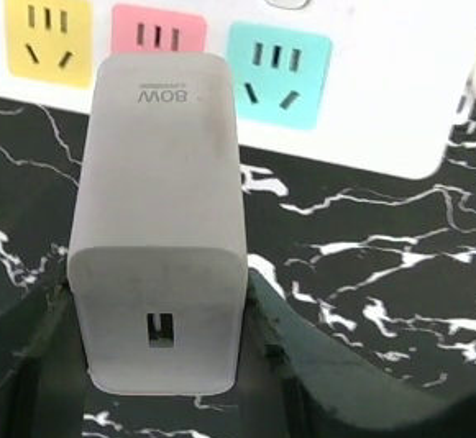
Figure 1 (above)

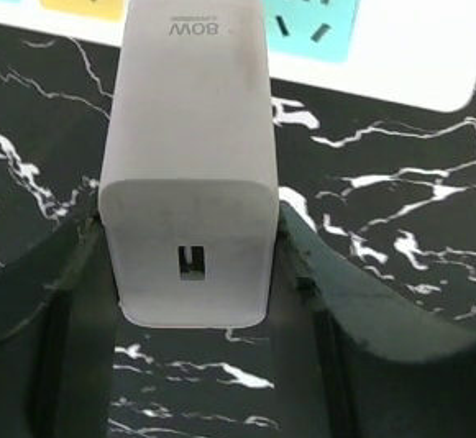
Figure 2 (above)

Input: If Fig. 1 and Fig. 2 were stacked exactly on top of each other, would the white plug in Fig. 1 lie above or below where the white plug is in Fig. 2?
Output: below
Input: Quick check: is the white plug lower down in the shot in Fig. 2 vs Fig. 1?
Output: no
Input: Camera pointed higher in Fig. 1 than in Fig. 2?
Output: yes
